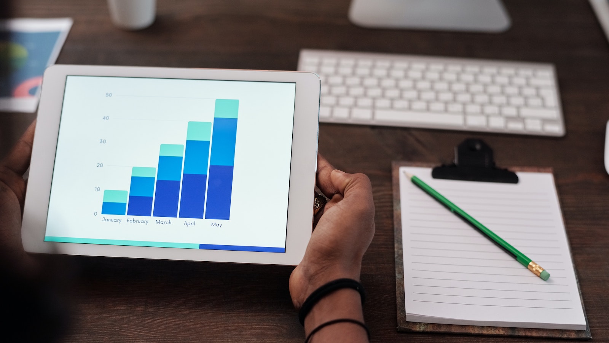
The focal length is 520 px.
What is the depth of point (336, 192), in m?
0.456
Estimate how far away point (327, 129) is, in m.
0.541
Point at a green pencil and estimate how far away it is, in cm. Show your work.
Location: (480, 229)
Endpoints: (405, 171), (549, 277)
Apparent size = √((549 - 405)² + (277 - 171)²) = 179 px
Physical size ≈ 15.9 cm
Distance from the camera = focal length · physical size / apparent size = 520 · 15.9 / 179 = 46.2 cm
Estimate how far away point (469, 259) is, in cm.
45.7
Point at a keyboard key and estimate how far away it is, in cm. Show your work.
Location: (418, 117)
Endpoints: (374, 115), (463, 120)
Apparent size = √((463 - 374)² + (120 - 115)²) = 89 px
Physical size ≈ 9.2 cm
Distance from the camera = focal length · physical size / apparent size = 520 · 9.2 / 89 = 53.8 cm
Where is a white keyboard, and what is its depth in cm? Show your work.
Location: (437, 92)
Endpoints: (298, 68), (559, 103)
Apparent size = √((559 - 298)² + (103 - 68)²) = 263 px
Physical size ≈ 28.0 cm
Distance from the camera = focal length · physical size / apparent size = 520 · 28.0 / 263 = 55.4 cm
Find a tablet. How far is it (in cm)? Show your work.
Location: (173, 165)
Endpoints: (32, 167), (314, 162)
Apparent size = √((314 - 32)² + (167 - 162)²) = 282 px
Physical size ≈ 23.4 cm
Distance from the camera = focal length · physical size / apparent size = 520 · 23.4 / 282 = 43.1 cm
